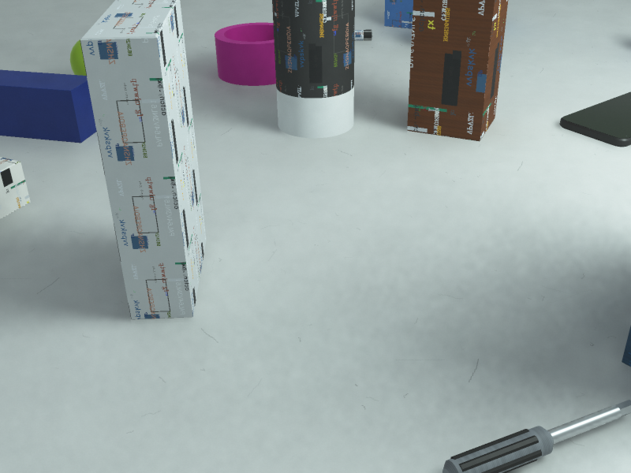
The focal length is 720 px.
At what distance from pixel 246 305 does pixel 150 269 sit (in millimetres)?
67

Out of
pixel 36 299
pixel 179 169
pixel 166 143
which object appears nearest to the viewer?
pixel 166 143

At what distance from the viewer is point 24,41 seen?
1.02 meters

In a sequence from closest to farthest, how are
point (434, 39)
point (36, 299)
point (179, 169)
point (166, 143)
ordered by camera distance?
point (166, 143) < point (179, 169) < point (36, 299) < point (434, 39)

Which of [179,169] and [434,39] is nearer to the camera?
[179,169]

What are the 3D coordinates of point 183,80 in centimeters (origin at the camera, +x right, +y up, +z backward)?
(-8.1, 9.6, -44.5)

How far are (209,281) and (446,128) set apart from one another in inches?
12.28

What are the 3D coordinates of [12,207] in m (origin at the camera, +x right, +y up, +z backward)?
(-0.240, 0.023, -0.572)

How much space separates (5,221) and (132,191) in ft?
0.69

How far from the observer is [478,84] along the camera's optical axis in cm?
65.4

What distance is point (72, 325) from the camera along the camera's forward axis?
445 millimetres

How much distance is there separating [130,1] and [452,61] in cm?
32.4

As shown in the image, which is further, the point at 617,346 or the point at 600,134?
the point at 600,134

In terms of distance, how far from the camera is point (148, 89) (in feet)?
1.23

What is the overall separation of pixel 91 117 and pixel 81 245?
22.3cm

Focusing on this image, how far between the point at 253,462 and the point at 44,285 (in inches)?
8.53

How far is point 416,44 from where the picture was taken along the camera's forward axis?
26.00 inches

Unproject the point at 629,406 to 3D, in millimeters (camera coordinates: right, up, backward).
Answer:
(157, -85, -361)

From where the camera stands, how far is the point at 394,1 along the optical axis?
1.03 m

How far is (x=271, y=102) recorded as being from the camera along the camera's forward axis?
781mm

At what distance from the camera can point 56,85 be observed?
26.82 inches

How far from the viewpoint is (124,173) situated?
1.305 feet
